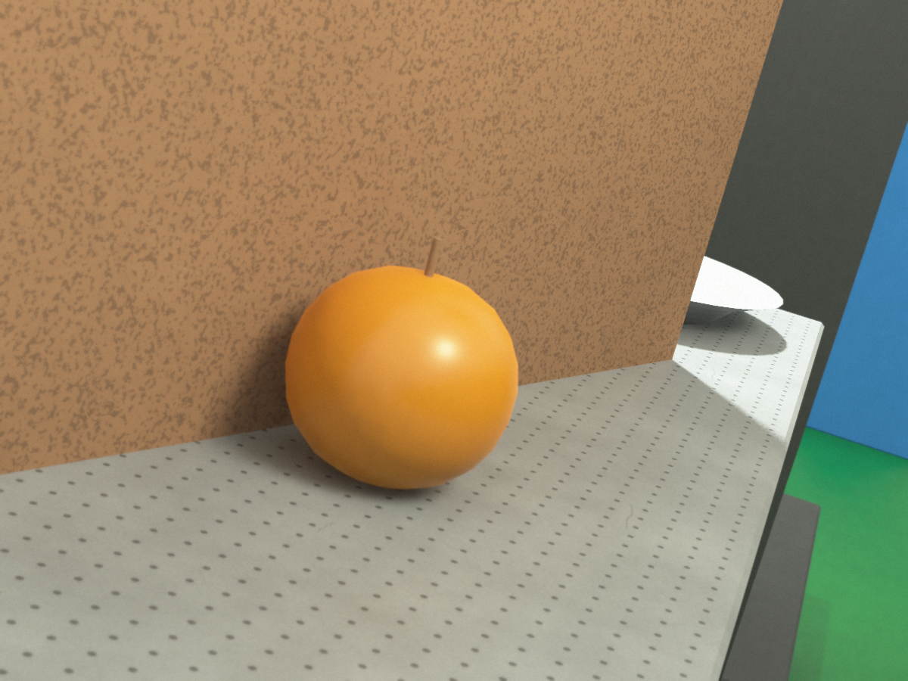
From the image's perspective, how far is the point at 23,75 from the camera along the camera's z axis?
33.1cm

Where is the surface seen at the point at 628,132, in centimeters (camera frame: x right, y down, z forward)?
(6.0, -7.2, 55.3)

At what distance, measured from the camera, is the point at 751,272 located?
103.8 cm

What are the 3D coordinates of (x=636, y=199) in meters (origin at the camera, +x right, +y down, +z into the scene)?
(0.066, -0.051, 0.576)

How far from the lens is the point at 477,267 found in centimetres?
50.4

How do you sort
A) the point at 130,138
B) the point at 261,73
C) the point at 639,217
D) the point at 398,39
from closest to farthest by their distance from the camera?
the point at 130,138
the point at 261,73
the point at 398,39
the point at 639,217

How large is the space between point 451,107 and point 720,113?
17.9cm

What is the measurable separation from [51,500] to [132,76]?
0.317 ft

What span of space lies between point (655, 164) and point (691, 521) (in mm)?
164

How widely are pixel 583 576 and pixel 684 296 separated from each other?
0.259 meters

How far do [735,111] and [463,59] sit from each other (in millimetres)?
193

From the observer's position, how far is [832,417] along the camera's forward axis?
367.9cm

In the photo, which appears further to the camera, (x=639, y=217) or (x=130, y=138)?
(x=639, y=217)

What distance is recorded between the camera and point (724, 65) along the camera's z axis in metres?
0.595

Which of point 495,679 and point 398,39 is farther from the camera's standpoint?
point 398,39

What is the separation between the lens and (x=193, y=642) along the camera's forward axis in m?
0.313

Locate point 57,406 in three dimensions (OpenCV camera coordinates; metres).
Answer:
(-0.092, 0.015, 0.373)

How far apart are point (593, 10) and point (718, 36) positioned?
0.094 meters

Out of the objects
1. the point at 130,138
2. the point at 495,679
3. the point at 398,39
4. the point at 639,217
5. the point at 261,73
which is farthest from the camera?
the point at 639,217

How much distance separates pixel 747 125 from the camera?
1.022 meters

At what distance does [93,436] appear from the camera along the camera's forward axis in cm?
38.7

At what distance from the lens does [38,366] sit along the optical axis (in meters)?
0.364

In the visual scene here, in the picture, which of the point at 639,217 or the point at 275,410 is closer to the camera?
the point at 275,410
